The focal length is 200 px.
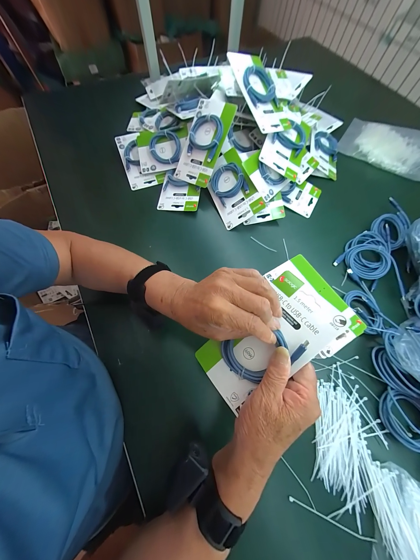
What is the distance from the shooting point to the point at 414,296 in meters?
0.39

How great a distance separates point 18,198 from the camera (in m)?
0.74

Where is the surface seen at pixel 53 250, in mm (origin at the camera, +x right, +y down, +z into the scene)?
(-231, -43, 290)

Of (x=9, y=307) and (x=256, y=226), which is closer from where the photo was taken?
(x=9, y=307)

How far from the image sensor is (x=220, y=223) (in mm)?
471

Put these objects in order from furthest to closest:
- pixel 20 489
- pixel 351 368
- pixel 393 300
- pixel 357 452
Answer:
1. pixel 393 300
2. pixel 351 368
3. pixel 357 452
4. pixel 20 489

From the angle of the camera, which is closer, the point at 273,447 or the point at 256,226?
the point at 273,447

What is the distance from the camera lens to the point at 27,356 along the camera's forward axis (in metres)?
0.20

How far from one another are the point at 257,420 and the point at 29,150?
1.46m

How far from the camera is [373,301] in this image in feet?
1.27

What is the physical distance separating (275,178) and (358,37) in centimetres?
155.7

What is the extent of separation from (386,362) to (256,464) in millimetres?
303

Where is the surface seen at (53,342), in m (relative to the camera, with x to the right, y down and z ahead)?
(-0.196, 0.078, 0.246)

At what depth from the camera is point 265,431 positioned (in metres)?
0.20

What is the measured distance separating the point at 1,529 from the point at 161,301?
0.21 meters

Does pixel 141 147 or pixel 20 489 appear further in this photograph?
pixel 141 147

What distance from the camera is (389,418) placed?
1.035 feet

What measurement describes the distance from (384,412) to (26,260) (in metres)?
0.58

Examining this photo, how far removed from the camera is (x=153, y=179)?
520mm

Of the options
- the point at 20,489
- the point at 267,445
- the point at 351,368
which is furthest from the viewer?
the point at 351,368

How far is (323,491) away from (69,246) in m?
0.53

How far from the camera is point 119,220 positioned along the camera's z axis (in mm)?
528

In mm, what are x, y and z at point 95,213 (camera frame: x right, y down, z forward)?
(-302, -175, 520)
